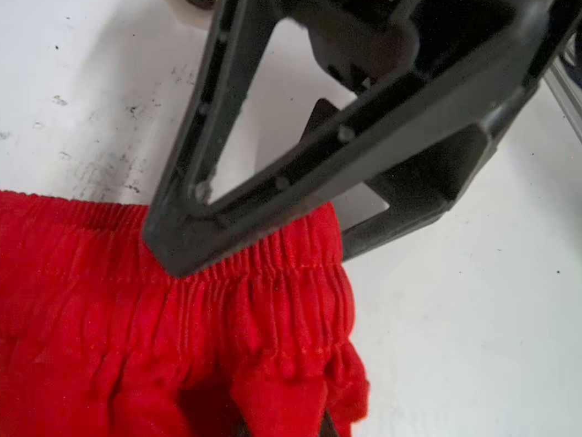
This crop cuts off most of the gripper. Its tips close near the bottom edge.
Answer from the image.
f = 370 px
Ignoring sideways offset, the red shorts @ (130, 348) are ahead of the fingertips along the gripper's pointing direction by 0.9 in.
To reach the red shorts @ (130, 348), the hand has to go left.
